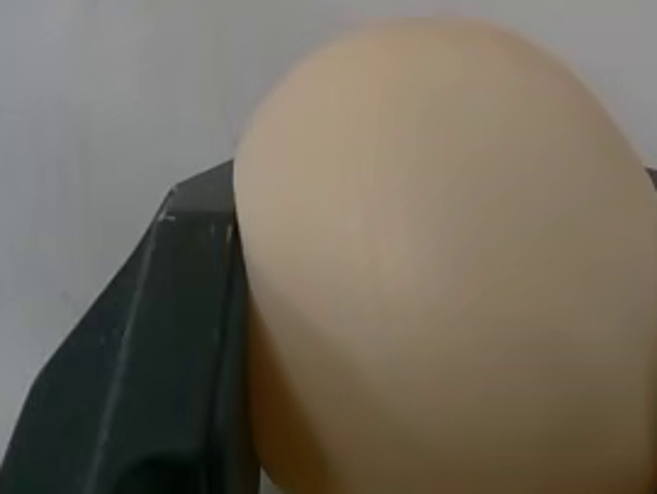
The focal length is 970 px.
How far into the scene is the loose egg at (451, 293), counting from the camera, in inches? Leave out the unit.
2.7
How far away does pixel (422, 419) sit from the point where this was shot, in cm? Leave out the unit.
6.9
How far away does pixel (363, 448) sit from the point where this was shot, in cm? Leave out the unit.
7.0
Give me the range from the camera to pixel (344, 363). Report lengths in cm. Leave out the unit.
7.0
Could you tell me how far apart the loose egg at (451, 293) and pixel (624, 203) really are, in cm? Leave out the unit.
1.6
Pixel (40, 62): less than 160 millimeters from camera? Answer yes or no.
yes
